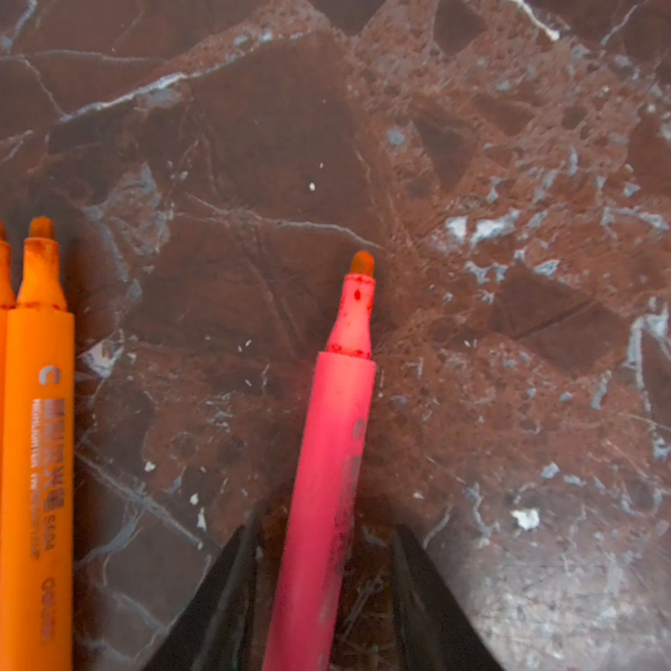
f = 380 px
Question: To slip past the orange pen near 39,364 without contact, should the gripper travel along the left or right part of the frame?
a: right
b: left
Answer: a

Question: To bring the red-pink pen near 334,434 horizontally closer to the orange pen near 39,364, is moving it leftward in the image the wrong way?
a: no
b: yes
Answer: a

